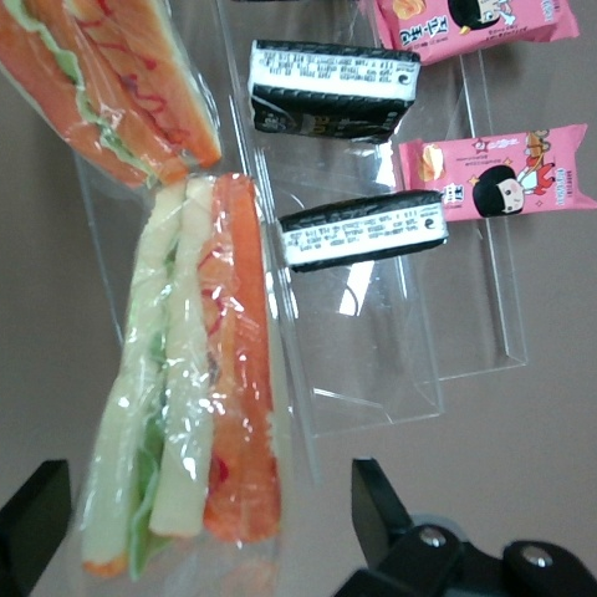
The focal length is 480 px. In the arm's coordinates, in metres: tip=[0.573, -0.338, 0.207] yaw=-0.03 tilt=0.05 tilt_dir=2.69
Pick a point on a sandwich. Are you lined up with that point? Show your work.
Sandwich: pixel (190, 398)
Going straight down, the gripper lands at: (215, 463)
Offset right in the picture ~ -0.004 m
Offset up in the picture ~ 0.028 m
Picture right, in the arm's axes = (cos(yaw), sin(yaw)) = (cos(-0.03), sin(-0.03)) = (1.000, -0.030)
Picture up, in the arm's axes = (-sin(yaw), cos(yaw)) = (0.030, 1.000)
Move = offset right * picture right + offset up * picture up = -0.004 * (1.000, -0.030) + 0.028 * (0.030, 1.000) = (-0.003, 0.028) m
Target = tip + move = (0.573, -0.338) + (-0.003, 0.028) = (0.570, -0.310) m
Distance to move = sqrt((-0.003)**2 + 0.028**2) = 0.028 m
Lined up (within 0.02 m)? 0.028 >= 0.02, so no
